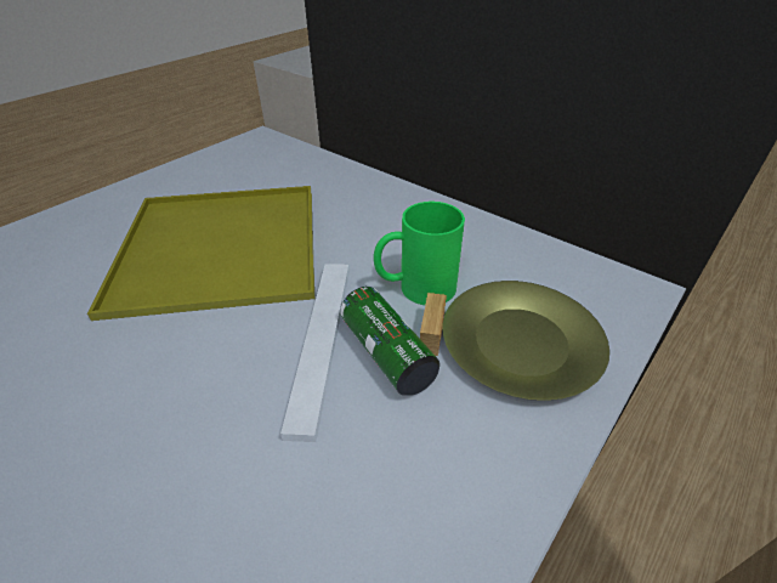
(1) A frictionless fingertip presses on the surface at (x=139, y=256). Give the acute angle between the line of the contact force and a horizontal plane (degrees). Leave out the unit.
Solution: 90
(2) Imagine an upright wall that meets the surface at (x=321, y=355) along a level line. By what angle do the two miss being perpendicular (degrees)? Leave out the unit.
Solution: 0
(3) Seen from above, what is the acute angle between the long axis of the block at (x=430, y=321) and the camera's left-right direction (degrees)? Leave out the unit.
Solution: 79
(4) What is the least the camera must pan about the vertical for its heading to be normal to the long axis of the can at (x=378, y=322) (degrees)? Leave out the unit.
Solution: 59
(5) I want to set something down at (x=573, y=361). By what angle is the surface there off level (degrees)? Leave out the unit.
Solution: 22
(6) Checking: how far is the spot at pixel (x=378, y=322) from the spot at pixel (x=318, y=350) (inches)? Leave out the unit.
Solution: 3.1
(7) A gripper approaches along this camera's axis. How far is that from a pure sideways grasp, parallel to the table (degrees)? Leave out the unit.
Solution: 41
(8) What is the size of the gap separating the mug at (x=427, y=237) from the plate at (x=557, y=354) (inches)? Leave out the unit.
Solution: 0.5
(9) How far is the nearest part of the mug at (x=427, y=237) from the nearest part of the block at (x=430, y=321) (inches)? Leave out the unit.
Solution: 0.6
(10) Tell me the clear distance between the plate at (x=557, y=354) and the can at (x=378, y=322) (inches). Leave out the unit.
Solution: 1.0
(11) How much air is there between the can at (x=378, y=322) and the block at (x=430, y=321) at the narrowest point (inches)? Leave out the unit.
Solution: 0.2
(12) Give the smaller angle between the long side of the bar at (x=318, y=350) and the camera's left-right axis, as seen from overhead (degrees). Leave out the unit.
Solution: 87
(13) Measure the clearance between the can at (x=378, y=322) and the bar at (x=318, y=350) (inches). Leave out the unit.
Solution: 0.3
